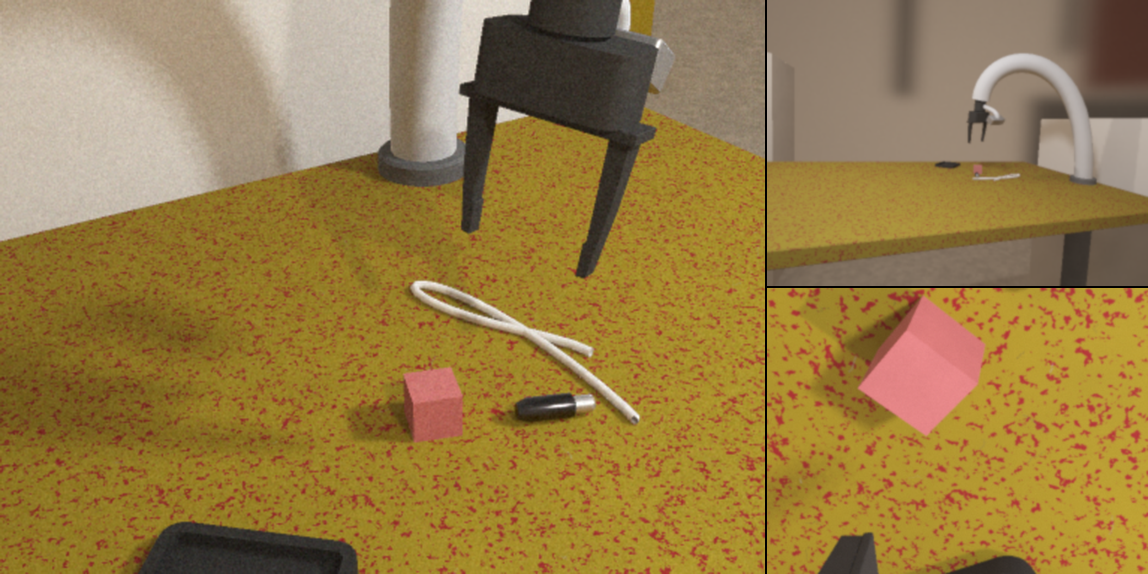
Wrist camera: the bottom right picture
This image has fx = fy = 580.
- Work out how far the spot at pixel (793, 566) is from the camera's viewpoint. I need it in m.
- Around 0.309 metres
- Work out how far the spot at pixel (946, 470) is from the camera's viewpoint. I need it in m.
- Around 0.259 metres
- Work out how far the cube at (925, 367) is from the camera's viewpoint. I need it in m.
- Around 0.195 metres
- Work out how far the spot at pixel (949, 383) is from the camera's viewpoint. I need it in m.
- Around 0.197 metres
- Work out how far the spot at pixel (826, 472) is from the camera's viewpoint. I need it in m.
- Around 0.269 metres
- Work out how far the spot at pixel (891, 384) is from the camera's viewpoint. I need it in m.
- Around 0.201 metres
